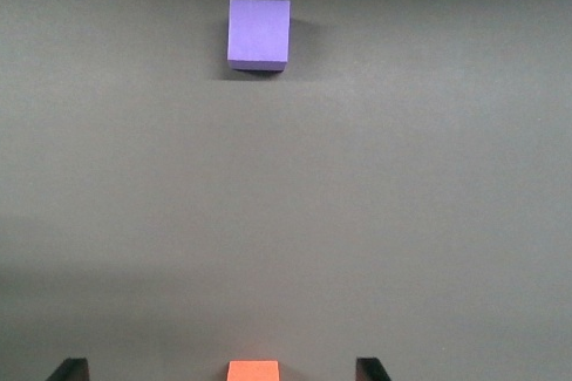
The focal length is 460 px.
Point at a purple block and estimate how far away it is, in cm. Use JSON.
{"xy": [259, 21], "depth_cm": 46.1}
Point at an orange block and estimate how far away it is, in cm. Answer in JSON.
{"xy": [252, 379], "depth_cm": 52.8}
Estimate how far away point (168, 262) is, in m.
0.558
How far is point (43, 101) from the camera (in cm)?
53.4
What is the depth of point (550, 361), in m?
0.561
